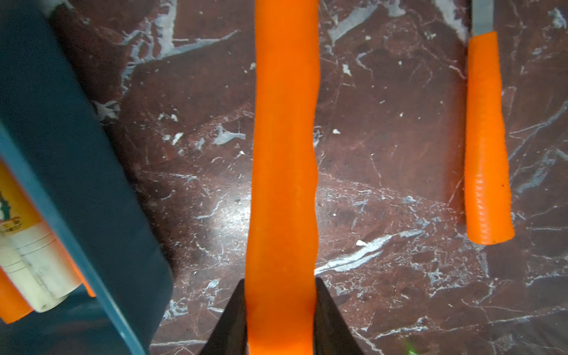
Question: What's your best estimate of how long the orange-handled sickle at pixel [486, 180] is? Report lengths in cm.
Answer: 14.4 cm

